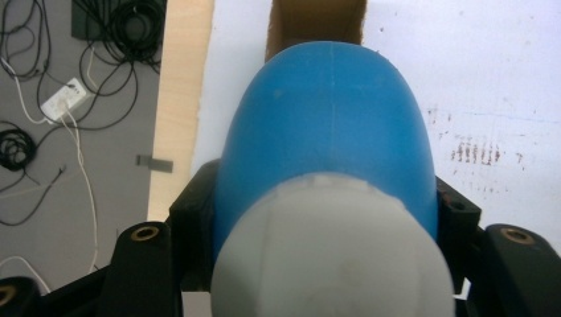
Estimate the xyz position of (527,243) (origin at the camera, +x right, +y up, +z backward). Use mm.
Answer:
(56, -19, -65)

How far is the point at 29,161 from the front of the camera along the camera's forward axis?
1284 millimetres

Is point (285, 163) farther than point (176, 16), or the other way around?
point (176, 16)

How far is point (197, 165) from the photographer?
49.8cm

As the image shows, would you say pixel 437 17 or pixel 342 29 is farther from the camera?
pixel 437 17

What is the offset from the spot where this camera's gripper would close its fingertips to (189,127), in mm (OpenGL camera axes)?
(-171, 63, -394)

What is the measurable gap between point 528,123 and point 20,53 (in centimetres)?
177.9

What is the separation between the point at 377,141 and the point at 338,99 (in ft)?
0.047

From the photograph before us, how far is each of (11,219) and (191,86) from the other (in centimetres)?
141.6

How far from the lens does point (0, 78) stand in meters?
1.273

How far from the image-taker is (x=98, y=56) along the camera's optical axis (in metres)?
1.214

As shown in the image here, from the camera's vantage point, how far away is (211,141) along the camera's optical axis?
1.611ft

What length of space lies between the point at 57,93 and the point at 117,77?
29.1cm

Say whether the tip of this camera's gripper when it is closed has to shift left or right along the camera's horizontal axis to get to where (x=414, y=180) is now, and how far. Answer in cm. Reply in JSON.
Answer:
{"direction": "right", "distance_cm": 2.3}

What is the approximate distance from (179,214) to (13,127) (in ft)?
5.556

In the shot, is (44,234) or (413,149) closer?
(413,149)

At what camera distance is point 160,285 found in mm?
54

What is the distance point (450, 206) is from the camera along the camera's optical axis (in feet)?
0.248

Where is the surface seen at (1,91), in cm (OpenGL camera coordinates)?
(-124.6, 30.0, -127.6)

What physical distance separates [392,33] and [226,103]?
287mm

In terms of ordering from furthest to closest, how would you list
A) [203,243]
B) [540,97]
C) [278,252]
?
[540,97], [203,243], [278,252]

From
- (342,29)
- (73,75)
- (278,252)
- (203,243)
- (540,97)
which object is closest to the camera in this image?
(278,252)

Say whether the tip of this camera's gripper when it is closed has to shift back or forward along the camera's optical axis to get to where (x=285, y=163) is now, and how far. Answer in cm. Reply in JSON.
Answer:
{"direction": "back", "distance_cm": 4.6}

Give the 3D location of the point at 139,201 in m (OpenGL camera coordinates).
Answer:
(-0.616, -0.185, -1.245)

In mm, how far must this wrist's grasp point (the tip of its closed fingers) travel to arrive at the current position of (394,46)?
417

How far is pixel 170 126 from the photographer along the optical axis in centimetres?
51.2

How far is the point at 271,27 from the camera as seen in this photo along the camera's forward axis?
0.306 meters
